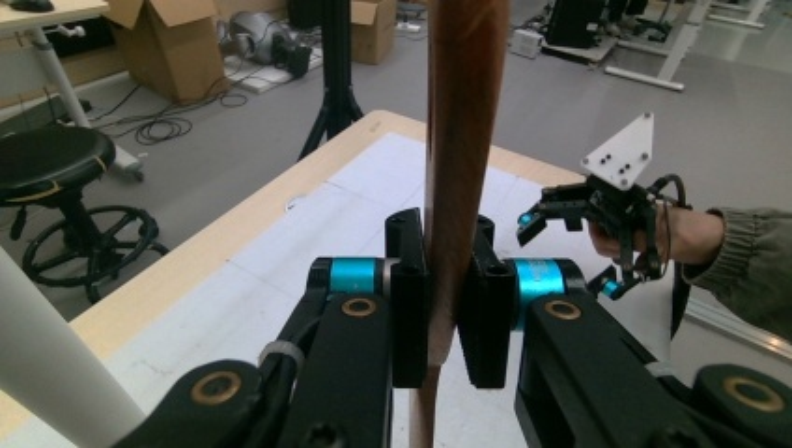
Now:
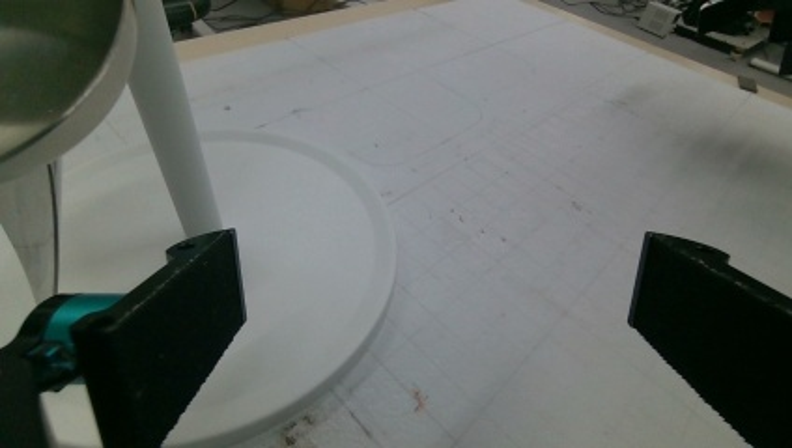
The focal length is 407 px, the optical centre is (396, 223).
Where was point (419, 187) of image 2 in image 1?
hidden
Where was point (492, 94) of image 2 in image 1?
hidden
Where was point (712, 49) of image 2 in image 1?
[573, 63]
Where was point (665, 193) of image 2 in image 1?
hidden
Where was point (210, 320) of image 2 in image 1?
on the gripper
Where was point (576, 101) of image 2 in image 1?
hidden
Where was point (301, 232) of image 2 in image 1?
out of view
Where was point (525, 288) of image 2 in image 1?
out of view
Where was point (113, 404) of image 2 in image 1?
on the gripper
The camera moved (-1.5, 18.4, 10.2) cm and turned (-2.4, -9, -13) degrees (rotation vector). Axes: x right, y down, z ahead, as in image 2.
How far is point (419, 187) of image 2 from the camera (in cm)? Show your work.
Same point in image 1: hidden, so can't triangulate
Estimated depth ≈ 28.9 cm
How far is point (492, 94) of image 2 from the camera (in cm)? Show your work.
Same point in image 1: hidden, so can't triangulate
Estimated depth ≈ 40.2 cm
